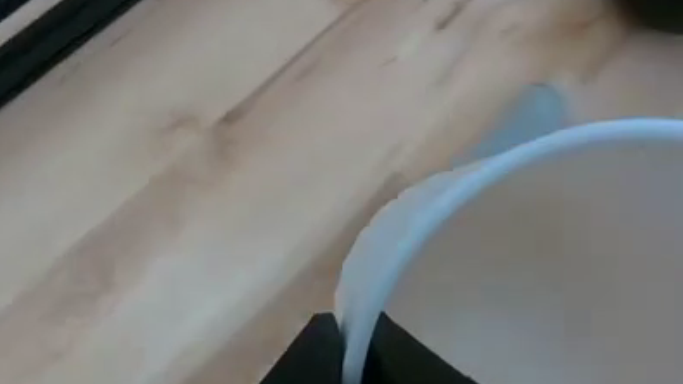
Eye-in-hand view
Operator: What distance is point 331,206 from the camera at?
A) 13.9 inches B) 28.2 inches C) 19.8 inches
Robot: A
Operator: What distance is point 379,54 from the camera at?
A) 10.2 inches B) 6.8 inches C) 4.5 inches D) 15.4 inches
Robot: D
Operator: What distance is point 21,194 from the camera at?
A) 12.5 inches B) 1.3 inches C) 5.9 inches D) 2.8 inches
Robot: A
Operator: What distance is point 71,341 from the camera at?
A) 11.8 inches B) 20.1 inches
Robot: A
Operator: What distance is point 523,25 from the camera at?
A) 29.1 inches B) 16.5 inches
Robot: B
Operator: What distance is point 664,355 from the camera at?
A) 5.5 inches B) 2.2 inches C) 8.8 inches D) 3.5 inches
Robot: A
